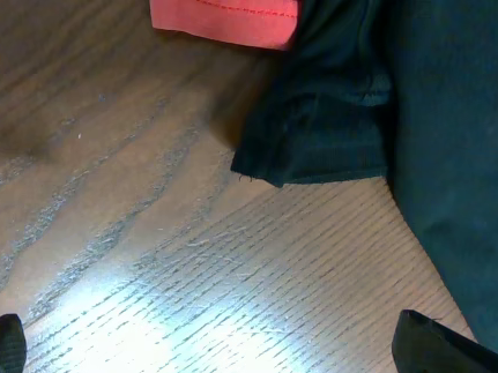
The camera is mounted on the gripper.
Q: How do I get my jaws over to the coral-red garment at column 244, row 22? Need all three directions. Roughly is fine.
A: 1 cm right, 8 cm up and 8 cm forward
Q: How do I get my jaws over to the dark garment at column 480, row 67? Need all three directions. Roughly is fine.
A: 11 cm right, 6 cm up and 8 cm forward
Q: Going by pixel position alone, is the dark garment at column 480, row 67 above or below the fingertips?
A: above
